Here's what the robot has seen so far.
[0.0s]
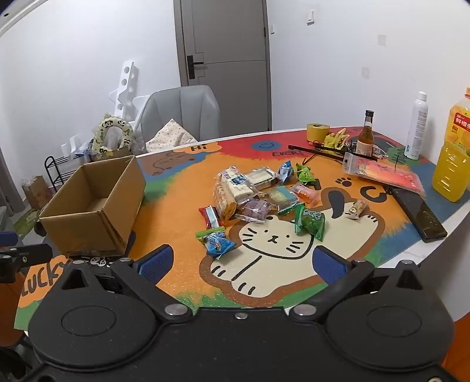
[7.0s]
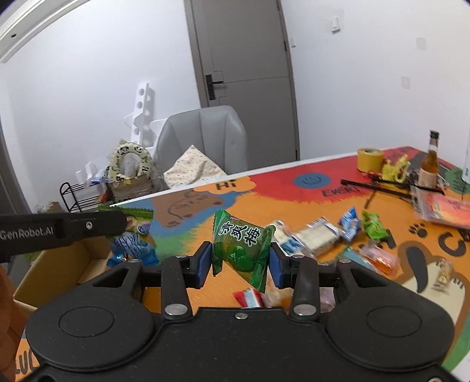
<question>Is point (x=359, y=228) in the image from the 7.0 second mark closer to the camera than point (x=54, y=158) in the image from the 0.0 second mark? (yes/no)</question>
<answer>Yes</answer>
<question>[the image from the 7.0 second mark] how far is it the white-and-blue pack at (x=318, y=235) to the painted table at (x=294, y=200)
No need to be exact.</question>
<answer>15 cm</answer>
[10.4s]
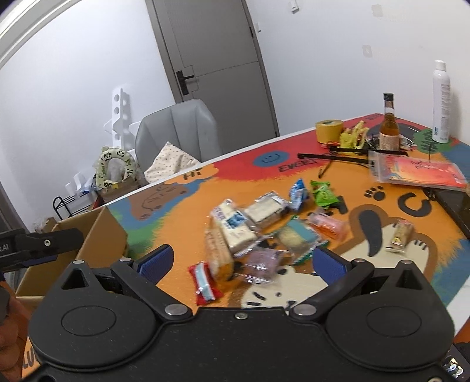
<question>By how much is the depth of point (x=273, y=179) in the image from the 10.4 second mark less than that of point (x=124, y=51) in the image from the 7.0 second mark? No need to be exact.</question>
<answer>99 cm</answer>
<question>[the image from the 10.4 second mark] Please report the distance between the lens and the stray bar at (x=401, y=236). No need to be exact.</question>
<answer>23 cm</answer>
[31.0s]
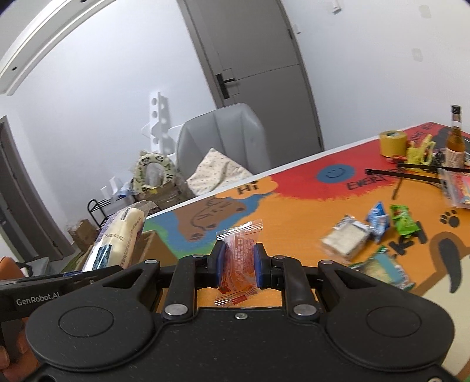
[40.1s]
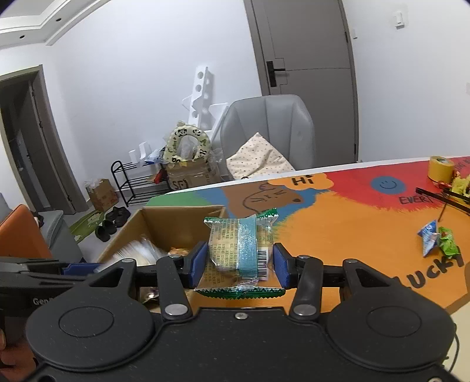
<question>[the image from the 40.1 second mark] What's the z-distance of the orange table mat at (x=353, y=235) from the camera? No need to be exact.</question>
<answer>34 cm</answer>
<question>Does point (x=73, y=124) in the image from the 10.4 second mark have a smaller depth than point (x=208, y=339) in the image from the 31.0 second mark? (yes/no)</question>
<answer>No</answer>
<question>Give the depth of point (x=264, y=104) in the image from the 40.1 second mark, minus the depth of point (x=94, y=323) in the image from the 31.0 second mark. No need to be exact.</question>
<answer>105 cm</answer>
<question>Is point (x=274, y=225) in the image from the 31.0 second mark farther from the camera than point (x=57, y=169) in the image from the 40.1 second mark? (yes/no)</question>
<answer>No</answer>
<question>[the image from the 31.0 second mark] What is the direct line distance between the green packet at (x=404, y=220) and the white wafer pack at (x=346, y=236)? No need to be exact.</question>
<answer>10 cm</answer>
